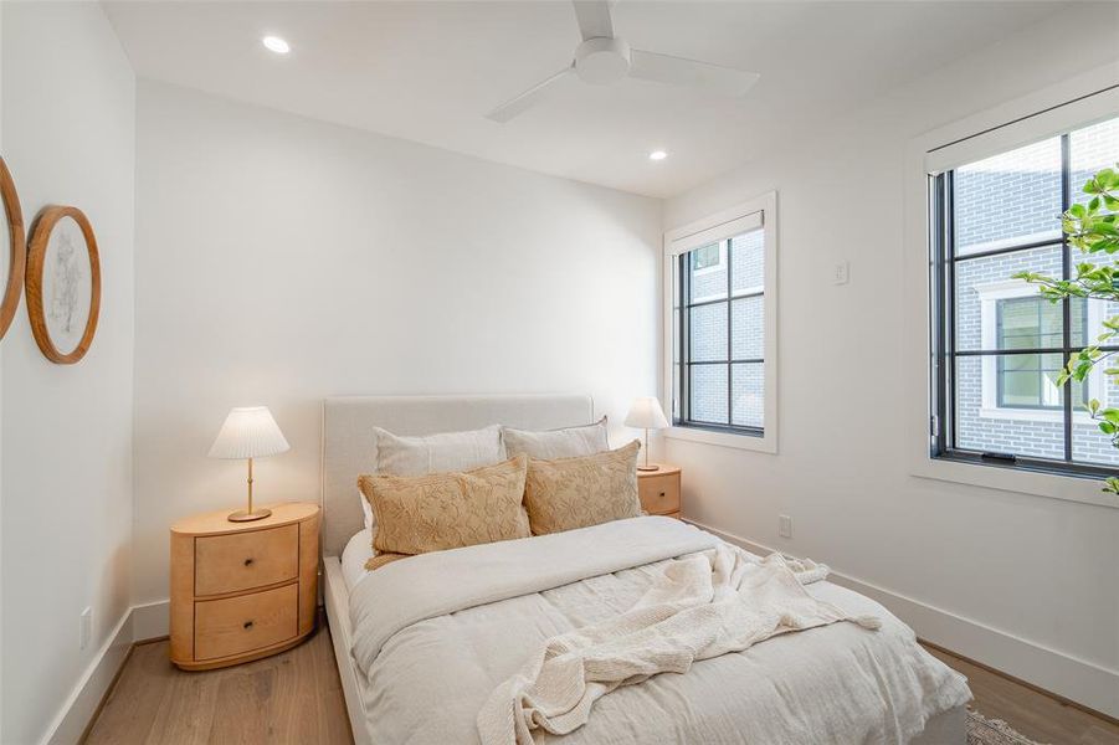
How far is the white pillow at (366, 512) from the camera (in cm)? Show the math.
Edges: (360, 490), (366, 529)
Physical size ≈ 19.0 cm
Size in the image = √((366 - 360)² + (529 - 490)²) = 39 px
Focal length ≈ 510 px
Distance from the camera = focal length · physical size / size in the image = 510 · 19.0 / 39 = 248.5 cm
